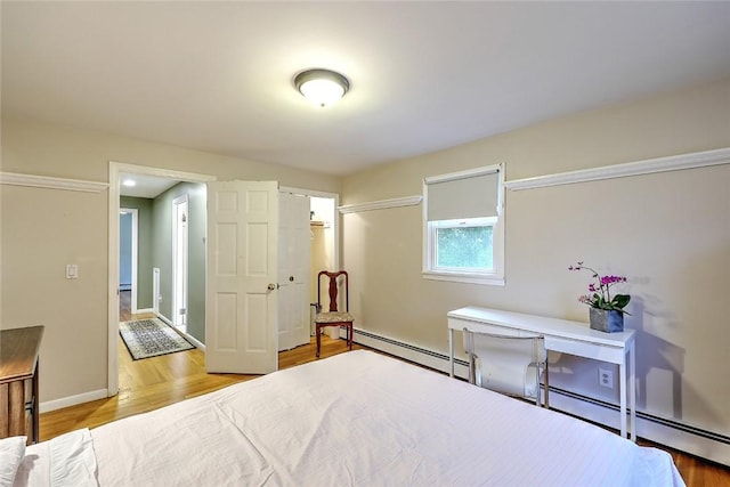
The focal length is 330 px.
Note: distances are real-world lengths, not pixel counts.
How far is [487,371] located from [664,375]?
1244 mm

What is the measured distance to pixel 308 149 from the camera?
10.9 ft

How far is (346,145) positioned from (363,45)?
1580 millimetres

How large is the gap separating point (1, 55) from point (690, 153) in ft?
12.7

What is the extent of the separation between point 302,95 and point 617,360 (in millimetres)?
2528

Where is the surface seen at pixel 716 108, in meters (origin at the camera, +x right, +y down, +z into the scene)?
(2.10, -0.80, 1.94)

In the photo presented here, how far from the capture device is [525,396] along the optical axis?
175 centimetres

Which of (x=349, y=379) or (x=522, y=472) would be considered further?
(x=349, y=379)

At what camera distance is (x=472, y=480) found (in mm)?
961

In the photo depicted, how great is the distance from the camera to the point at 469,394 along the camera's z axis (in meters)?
1.51

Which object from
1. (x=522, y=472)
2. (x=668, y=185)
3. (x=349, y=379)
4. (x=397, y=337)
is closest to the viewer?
(x=522, y=472)

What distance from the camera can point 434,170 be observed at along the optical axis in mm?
3395

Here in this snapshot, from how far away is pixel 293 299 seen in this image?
4.28 meters

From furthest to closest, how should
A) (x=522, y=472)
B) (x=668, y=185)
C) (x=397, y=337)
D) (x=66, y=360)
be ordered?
(x=397, y=337)
(x=66, y=360)
(x=668, y=185)
(x=522, y=472)

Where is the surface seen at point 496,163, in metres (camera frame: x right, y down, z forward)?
(1.17, -0.71, 2.90)

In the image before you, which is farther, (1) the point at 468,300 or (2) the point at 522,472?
(1) the point at 468,300

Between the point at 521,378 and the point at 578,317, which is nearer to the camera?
the point at 521,378

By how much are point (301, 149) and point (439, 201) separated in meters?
1.51

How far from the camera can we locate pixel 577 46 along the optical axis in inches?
63.6

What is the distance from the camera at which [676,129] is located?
2059mm

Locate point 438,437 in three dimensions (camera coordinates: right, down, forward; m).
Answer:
(0.27, 0.70, 1.18)

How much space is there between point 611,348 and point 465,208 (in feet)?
5.28

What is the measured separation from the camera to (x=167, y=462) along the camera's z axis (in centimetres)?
102
